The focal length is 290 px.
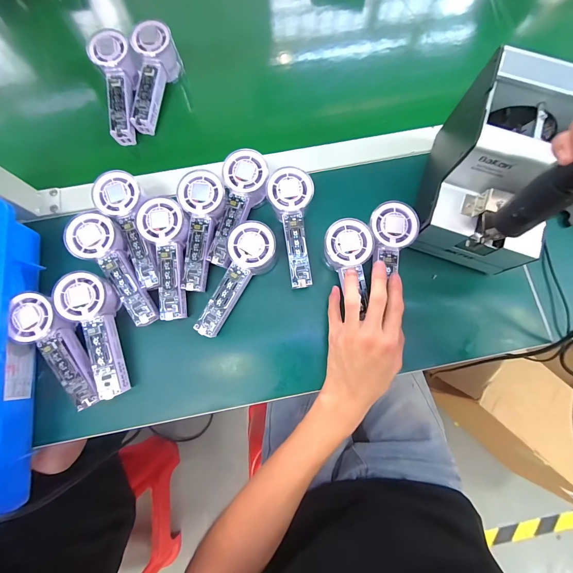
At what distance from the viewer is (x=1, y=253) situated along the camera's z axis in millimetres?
333

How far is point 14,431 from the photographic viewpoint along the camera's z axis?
1.065 ft

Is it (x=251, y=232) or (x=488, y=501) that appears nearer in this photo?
(x=251, y=232)

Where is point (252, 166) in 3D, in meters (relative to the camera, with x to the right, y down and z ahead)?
(-0.043, -0.151, 0.368)

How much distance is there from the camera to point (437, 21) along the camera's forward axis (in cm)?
50.1

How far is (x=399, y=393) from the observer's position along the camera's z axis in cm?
52.9

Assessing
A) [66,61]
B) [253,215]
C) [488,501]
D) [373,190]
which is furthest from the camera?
[488,501]

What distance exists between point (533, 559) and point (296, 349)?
51.62 inches

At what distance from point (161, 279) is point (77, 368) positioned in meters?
0.14

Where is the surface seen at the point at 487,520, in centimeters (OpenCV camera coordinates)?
(76.9, 89.6, 112.6)

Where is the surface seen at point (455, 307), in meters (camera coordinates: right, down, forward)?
(0.231, 0.029, 0.401)

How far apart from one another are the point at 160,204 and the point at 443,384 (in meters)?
0.85

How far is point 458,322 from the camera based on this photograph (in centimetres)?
39.9

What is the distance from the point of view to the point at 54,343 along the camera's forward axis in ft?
1.11

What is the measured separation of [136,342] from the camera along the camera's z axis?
386 millimetres

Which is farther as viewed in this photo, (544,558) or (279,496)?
(544,558)

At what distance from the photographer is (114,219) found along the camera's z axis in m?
0.36

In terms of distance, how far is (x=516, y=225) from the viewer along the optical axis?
0.27 m

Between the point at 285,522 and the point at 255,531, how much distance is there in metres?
0.04

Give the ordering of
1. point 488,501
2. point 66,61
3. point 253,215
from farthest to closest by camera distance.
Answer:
point 488,501
point 66,61
point 253,215

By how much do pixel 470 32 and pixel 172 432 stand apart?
1.37 m

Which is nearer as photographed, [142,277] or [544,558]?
[142,277]

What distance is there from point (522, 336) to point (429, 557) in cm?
29.7
